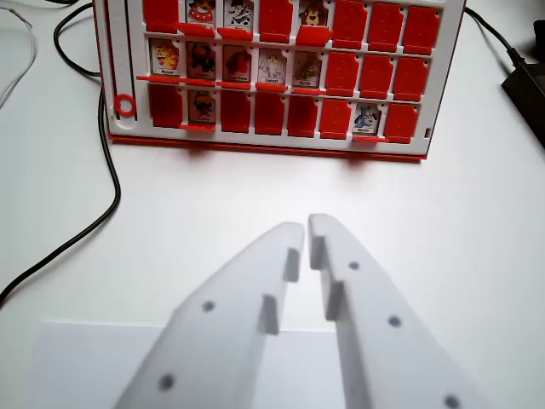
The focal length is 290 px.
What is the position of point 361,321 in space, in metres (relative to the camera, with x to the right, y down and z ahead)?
(0.017, 0.025, 0.058)

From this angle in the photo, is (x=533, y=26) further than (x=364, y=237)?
Yes

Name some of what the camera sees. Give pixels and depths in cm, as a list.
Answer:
- white table [426, 222]: 26.9 cm

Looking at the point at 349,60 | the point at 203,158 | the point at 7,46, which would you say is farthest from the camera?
the point at 7,46

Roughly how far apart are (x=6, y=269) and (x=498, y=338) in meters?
0.38

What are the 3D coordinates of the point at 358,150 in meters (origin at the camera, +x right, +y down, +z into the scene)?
(0.081, -0.045, 0.289)

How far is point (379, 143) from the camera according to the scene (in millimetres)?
288

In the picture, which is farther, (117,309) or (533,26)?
(533,26)

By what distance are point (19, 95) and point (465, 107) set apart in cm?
48.0

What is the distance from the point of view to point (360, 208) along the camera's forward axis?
27.1 centimetres

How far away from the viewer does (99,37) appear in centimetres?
24.5

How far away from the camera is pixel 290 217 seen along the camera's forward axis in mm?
262

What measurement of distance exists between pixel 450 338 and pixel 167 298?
218 mm

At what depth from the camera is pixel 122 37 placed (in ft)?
0.80

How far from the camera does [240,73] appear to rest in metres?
0.26

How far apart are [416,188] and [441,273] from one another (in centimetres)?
8.1

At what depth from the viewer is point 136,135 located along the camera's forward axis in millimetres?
278

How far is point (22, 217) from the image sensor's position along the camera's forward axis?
244mm
